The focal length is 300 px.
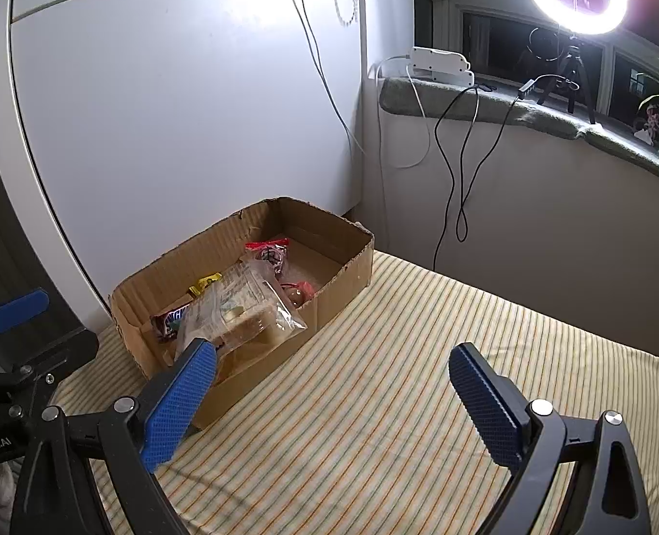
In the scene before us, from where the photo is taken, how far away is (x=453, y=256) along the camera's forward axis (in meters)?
0.666

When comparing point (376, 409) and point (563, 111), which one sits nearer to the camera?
point (376, 409)

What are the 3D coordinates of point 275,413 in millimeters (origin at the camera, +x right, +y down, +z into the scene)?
(-45, 124, 229)

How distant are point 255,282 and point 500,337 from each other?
9.82 inches

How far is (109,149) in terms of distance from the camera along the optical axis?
9.43 inches

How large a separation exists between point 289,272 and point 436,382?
0.684ft

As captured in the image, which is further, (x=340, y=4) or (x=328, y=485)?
(x=340, y=4)

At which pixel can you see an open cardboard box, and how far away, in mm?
(343,269), 272 mm

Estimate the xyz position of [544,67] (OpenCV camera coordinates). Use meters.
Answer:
(1.244, -1.150, 1.086)

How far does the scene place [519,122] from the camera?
416 mm

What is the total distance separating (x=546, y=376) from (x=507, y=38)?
1.909 meters

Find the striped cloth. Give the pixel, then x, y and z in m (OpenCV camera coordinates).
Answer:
(425,390), at (0.085, 0.110, 0.239)

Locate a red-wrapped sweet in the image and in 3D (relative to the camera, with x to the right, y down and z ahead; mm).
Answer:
(270, 250), at (-66, -19, 334)

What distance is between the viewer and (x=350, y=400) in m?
0.239

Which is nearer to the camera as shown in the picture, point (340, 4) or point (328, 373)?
point (328, 373)

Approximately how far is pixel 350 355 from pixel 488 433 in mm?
210

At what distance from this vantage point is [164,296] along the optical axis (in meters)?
0.312

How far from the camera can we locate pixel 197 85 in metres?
0.295

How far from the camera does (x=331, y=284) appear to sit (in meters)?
0.265

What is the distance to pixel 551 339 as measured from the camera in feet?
0.851
